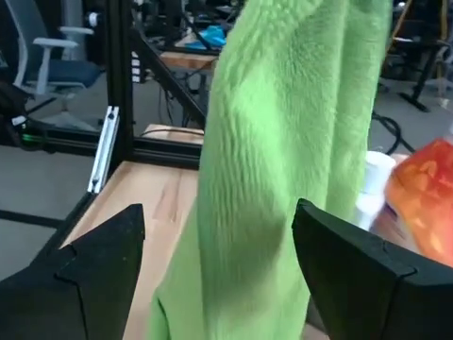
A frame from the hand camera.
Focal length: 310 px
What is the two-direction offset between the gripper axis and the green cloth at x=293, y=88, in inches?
Right 1.0in; up 1.7in.
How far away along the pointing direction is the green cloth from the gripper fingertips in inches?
0.7in.
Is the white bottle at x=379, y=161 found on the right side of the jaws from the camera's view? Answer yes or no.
Yes.
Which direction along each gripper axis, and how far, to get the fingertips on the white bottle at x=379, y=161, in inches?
Right 5.4in; down 1.0in; forward 5.4in.
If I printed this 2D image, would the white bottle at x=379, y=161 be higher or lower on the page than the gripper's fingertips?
Higher.
